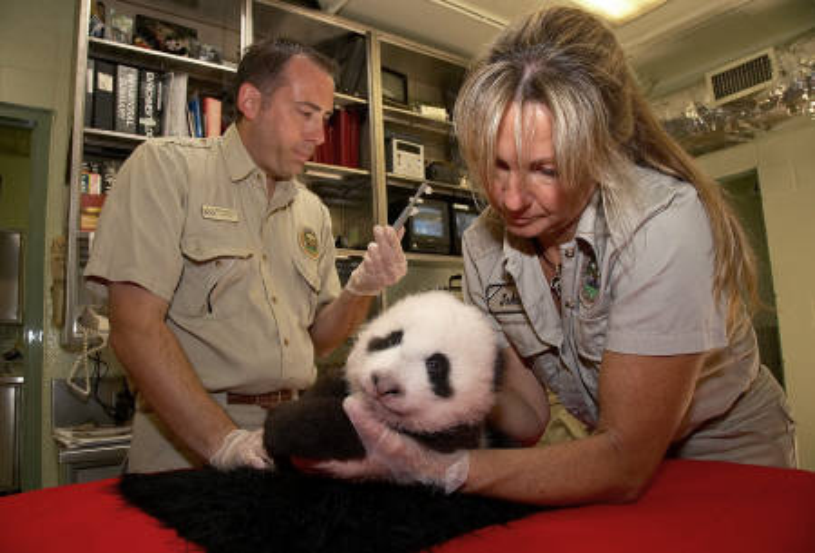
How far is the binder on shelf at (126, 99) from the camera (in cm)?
269.3
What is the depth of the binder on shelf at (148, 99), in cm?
276.6
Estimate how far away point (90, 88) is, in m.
2.62
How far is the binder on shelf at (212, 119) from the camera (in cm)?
288.9
